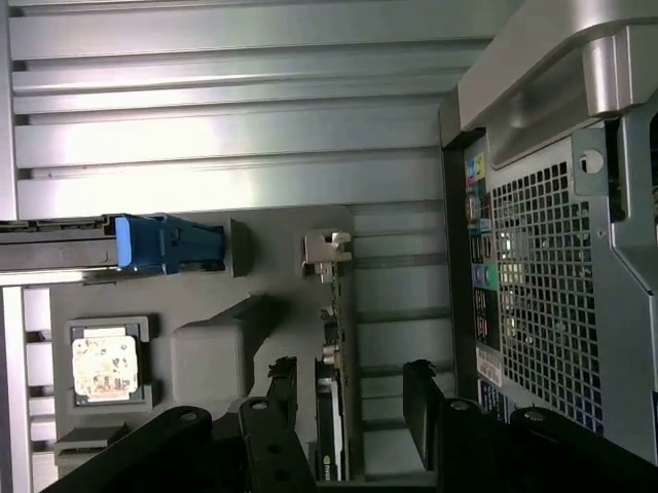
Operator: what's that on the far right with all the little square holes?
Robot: a metal mesh grille on a case
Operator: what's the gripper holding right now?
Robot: nothing, it looks empty
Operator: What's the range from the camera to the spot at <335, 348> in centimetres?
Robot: 21.6
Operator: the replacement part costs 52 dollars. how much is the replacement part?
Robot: it costs 52 dollars.
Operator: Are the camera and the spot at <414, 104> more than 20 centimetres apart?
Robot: Yes
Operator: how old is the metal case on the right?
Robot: i can't tell its age from a photo.
